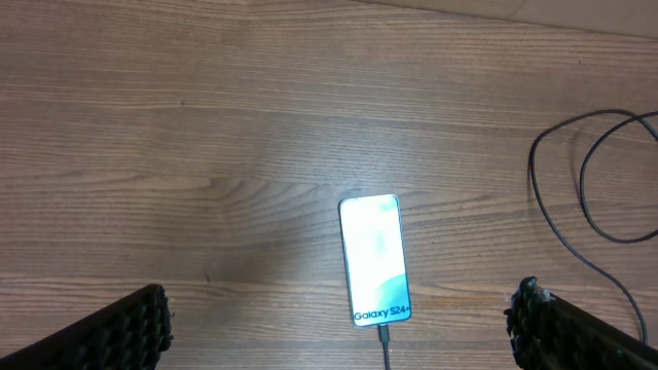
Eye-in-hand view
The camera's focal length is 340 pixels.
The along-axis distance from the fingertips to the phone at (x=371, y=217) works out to 29 cm.
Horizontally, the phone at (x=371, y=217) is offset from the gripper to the right.
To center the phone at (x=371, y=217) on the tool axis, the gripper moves 5 cm right and 15 cm down.
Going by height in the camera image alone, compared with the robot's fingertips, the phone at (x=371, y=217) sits higher.
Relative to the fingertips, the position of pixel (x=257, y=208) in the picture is higher.
